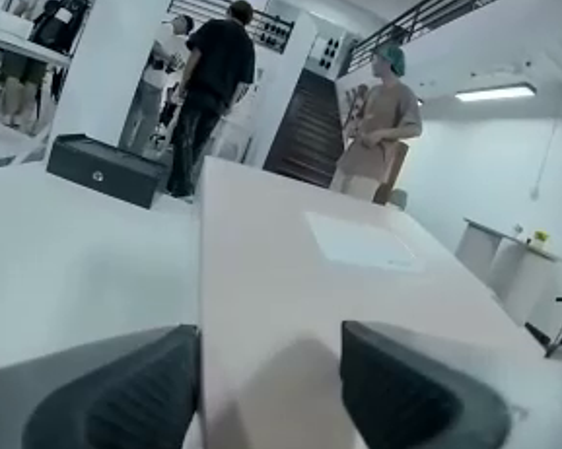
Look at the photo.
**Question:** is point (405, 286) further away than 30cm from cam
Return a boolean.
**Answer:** False

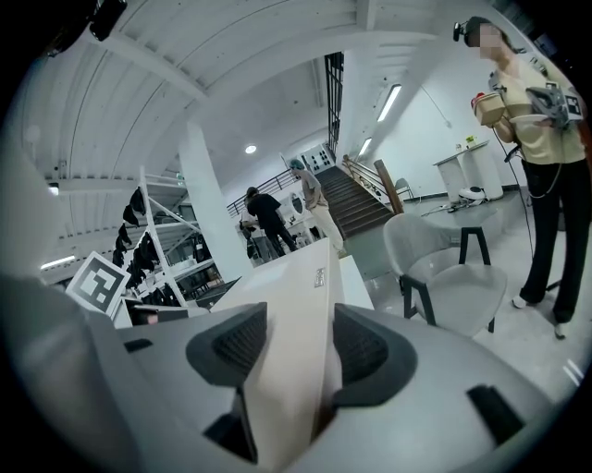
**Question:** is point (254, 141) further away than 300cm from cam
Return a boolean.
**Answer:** True

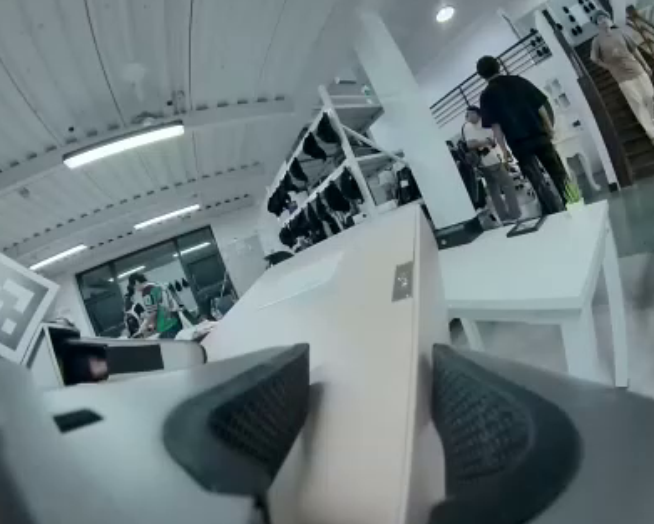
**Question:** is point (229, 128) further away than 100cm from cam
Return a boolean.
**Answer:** True

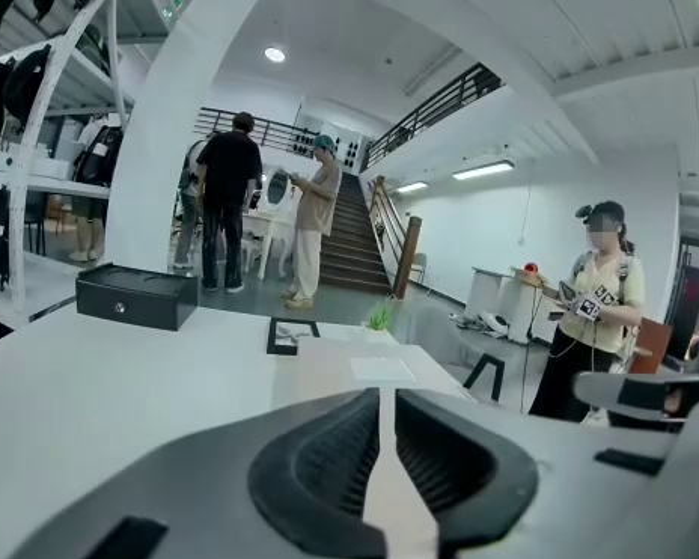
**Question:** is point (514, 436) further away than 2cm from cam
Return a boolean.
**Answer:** True

